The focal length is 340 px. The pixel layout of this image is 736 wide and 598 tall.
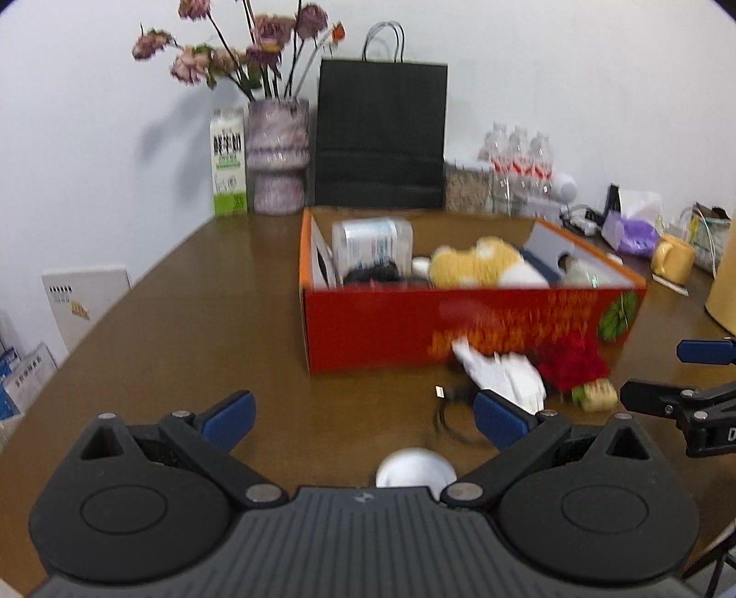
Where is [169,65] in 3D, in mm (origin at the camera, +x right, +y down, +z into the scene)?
(-478, -593, 577)

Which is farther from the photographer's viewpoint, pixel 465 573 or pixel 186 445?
pixel 186 445

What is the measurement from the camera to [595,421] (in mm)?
205

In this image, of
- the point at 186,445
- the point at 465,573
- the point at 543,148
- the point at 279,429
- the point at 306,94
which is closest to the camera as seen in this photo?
the point at 465,573

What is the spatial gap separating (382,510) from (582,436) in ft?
0.22

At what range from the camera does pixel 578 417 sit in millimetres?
210

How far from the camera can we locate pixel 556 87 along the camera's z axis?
0.64 m

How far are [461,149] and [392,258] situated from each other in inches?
20.63

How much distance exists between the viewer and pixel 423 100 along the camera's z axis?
22.83 inches

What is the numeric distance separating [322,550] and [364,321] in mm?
186

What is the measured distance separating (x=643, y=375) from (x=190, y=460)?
1.177 ft

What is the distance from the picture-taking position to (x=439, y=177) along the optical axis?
65.5 centimetres

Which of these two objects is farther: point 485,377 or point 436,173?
point 436,173

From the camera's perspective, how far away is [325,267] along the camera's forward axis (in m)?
0.35

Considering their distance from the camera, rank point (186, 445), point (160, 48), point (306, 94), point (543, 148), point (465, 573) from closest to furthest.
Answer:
point (465, 573) → point (186, 445) → point (160, 48) → point (306, 94) → point (543, 148)

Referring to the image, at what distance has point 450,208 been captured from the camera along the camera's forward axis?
0.70 metres

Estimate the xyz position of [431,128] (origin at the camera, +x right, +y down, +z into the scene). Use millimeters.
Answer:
(131, -357, 607)

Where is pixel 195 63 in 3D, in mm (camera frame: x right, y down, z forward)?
(-289, -416, 421)

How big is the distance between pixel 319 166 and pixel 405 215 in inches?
12.00

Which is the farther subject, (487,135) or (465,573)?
(487,135)

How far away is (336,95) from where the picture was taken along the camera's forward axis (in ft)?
1.89

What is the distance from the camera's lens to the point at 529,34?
0.58 m

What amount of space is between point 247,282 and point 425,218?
9.38 inches
